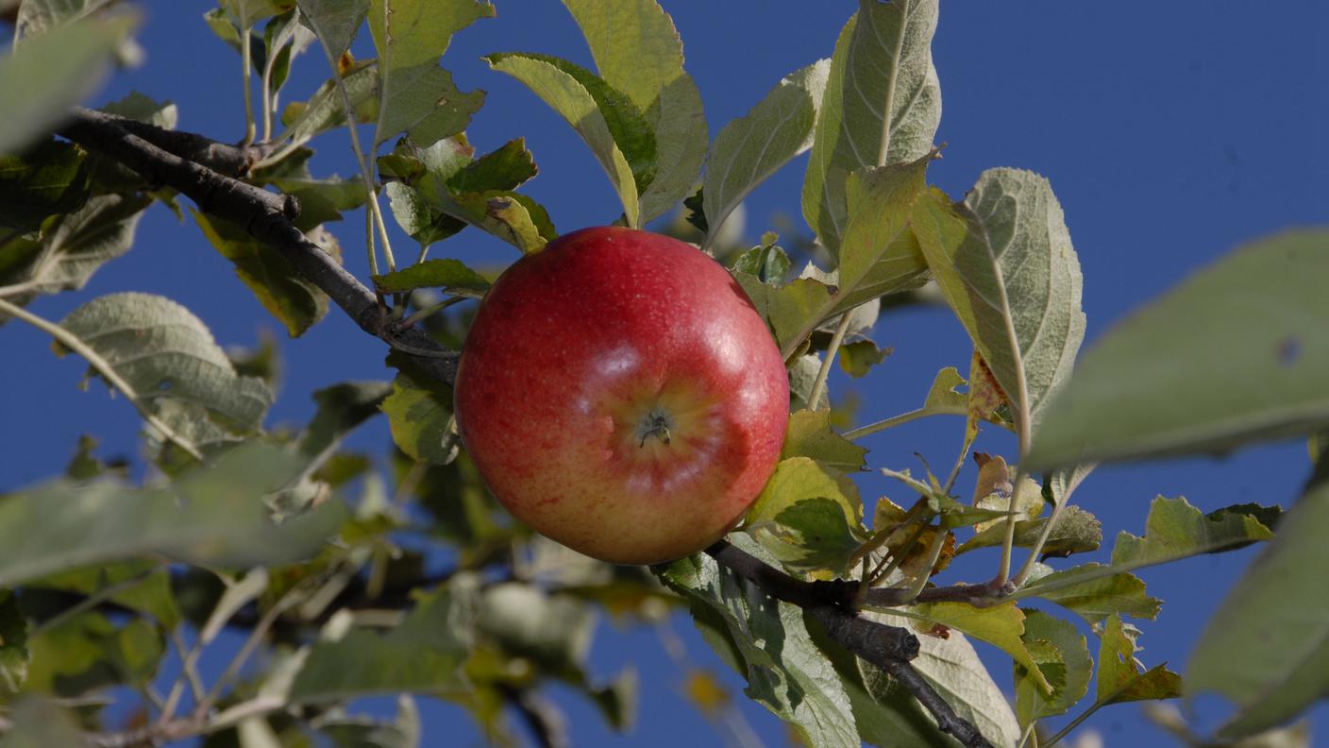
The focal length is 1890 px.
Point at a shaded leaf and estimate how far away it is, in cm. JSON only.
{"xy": [761, 143], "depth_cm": 43.3}
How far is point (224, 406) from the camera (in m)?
0.511
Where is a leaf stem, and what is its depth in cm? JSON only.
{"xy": [828, 360], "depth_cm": 44.3}
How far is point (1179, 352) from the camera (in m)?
0.252
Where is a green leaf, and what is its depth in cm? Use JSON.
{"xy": [1009, 279], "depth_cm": 38.5}
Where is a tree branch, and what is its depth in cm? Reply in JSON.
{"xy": [256, 220], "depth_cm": 44.9}
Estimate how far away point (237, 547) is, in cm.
26.6
